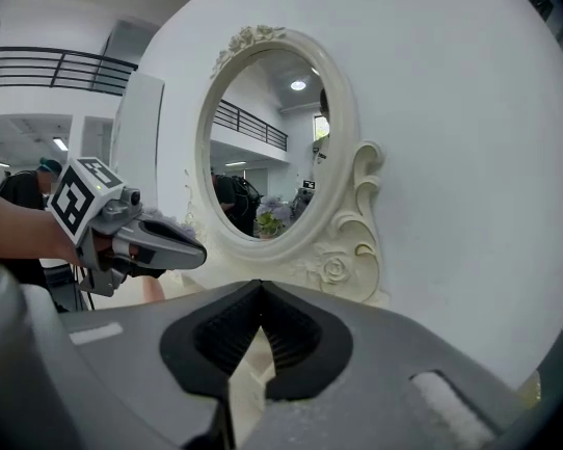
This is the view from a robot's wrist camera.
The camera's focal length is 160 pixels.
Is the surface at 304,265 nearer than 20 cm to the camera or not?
no

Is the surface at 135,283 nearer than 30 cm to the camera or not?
no

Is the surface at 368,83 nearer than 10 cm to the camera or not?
no

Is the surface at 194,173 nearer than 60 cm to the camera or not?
yes

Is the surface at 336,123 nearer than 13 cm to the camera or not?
no

